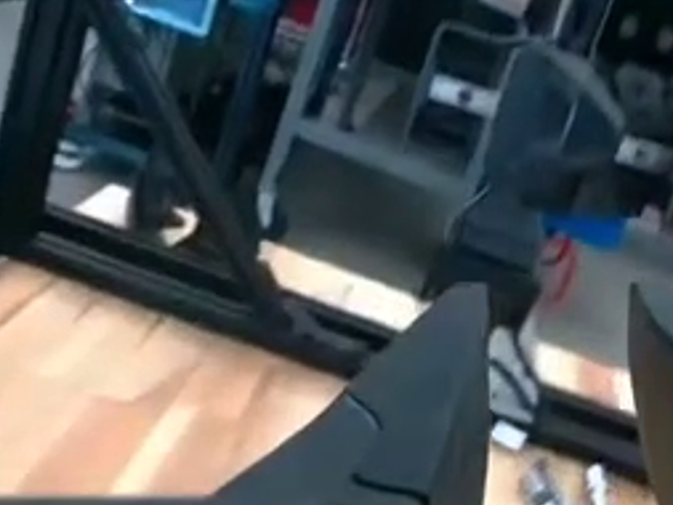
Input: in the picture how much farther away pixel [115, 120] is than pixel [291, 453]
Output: 2.59 m
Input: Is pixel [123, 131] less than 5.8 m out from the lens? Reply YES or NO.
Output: YES
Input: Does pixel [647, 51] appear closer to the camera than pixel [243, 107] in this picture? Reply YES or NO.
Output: YES
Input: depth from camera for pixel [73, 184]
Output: 2.56 m
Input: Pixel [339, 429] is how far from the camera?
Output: 0.07 m
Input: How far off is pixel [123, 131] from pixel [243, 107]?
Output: 0.36 m
